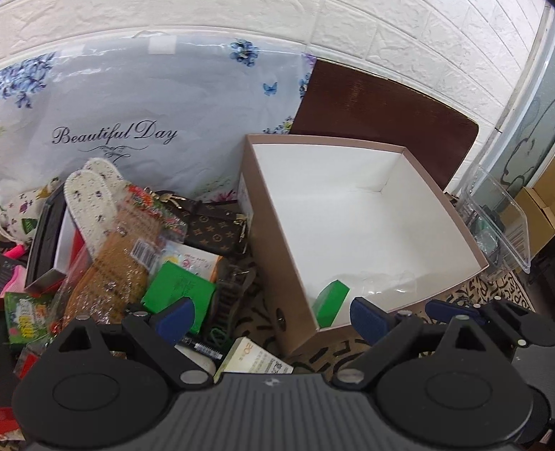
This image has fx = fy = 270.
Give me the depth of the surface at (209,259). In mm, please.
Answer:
Approx. 311 mm.
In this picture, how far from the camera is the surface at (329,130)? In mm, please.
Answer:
Approx. 371 mm.
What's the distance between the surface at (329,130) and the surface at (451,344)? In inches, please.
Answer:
Approx. 14.0 in.
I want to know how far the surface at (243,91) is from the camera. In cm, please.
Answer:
Approx. 28.3 cm.
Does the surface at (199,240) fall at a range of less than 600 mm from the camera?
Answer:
Yes.
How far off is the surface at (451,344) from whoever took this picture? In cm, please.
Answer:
Approx. 6.4 cm.
